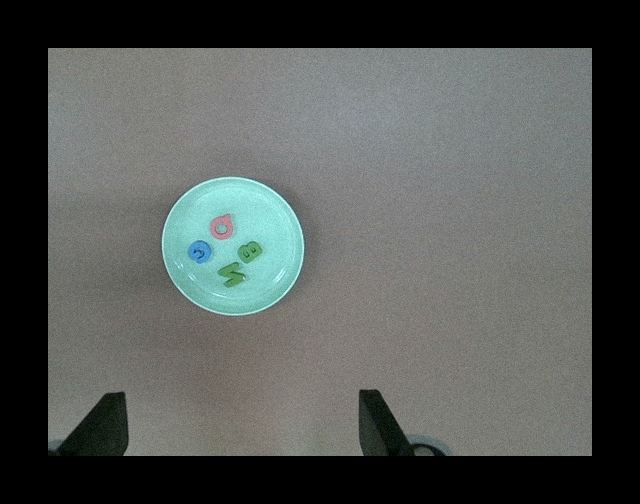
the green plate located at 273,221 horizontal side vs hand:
right
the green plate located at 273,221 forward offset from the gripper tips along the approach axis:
15.9 in
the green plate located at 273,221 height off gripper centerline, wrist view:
up by 2.3 in
